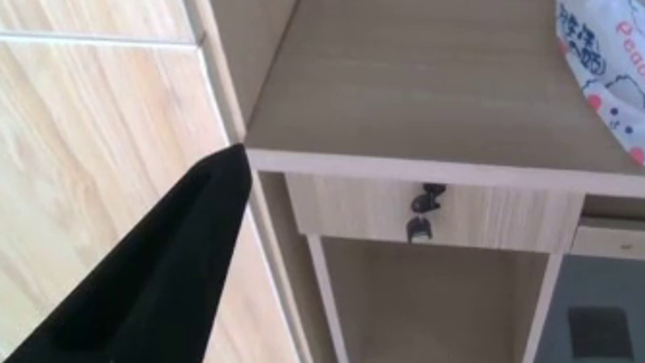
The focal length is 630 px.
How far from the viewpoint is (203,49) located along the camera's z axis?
47.8cm

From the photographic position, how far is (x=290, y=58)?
23.81 inches

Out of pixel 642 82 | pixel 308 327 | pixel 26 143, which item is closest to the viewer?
pixel 642 82

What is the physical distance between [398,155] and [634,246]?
247 millimetres

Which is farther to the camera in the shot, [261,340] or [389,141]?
[261,340]

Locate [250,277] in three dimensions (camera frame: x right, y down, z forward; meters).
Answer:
(-0.071, 0.101, 0.679)

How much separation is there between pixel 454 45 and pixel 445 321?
0.498 m

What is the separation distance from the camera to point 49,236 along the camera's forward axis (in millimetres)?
678

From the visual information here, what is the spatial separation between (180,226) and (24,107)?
1.607 ft

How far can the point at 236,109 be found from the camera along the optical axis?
530 mm

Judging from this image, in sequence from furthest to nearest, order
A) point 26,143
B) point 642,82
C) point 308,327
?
point 308,327, point 26,143, point 642,82

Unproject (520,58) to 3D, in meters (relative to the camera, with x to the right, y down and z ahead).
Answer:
(0.186, -0.114, 0.574)

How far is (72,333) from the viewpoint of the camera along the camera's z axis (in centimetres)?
9.1

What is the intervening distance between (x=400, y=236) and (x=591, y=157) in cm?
19.4

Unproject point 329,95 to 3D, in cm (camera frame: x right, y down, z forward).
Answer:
(0.8, -7.4, 56.8)

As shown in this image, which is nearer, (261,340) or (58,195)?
(58,195)

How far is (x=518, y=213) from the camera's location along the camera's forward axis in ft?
1.793

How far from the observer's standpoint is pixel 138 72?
1.633 feet

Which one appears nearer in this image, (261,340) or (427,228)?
(427,228)

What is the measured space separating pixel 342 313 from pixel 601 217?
0.356 meters

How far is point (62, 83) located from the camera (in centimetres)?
52.0

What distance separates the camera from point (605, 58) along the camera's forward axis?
1.625 ft

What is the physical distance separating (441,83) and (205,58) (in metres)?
0.206
